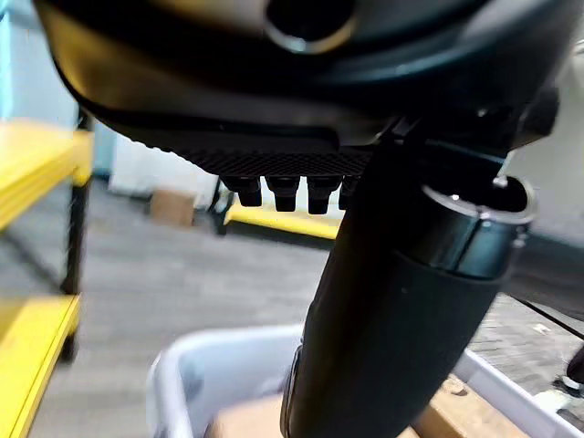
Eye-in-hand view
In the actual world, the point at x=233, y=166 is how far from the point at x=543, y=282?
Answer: ~113 millimetres.
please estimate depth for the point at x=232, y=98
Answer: ~51 millimetres.
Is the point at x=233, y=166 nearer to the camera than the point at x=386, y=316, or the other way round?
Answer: The point at x=386, y=316.
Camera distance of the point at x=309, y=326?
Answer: ~90 millimetres.
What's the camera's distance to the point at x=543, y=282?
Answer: ~96 millimetres.
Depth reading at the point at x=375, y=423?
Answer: ~79 millimetres.
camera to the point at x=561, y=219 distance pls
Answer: ~96 millimetres.
